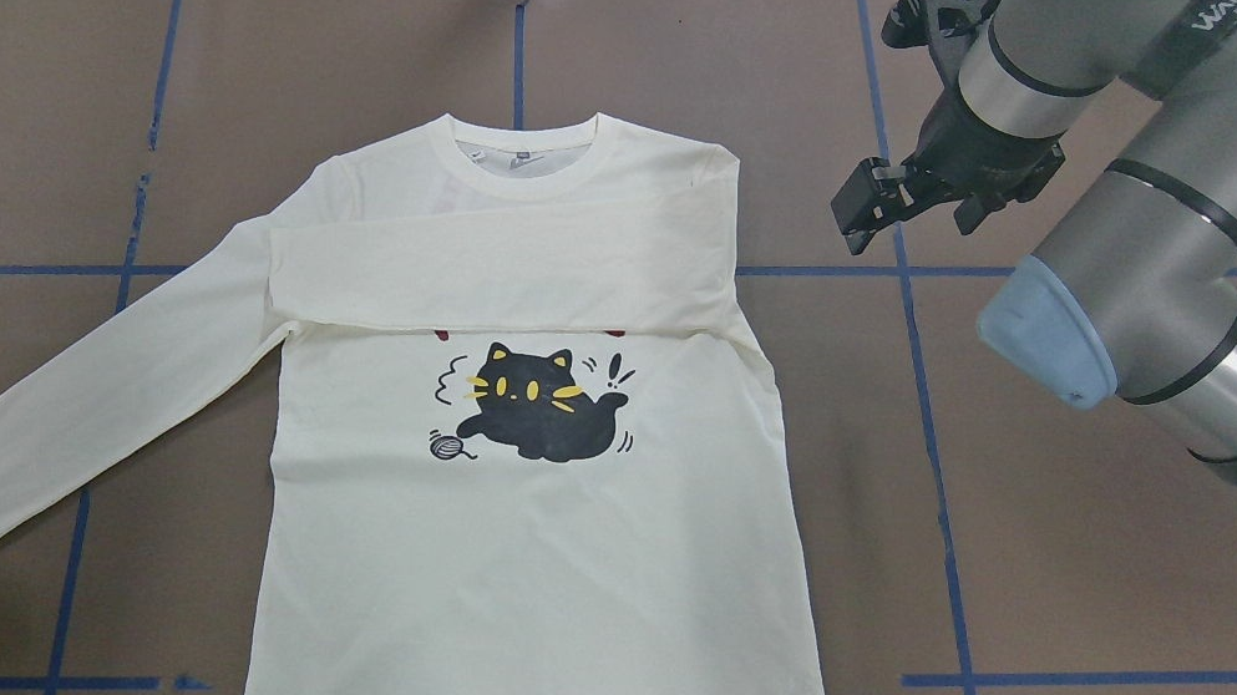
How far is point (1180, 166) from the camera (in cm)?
41.2
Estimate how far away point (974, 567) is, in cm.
79.5
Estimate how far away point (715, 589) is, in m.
0.787
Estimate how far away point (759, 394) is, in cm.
85.0
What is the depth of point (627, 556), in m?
0.794
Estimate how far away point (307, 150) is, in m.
0.946
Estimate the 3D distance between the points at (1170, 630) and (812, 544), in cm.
32.6
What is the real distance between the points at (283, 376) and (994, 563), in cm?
68.9
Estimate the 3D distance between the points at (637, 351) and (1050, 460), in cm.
40.5
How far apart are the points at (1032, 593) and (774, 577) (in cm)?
23.6
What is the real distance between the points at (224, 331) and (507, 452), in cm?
31.0
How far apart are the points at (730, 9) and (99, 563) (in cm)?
89.8
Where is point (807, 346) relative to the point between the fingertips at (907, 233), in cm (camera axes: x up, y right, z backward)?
-8.4, -2.4, -18.0
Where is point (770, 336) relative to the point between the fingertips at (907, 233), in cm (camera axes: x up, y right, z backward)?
-7.4, -6.0, -18.3
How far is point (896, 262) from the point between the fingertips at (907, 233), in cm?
22.6
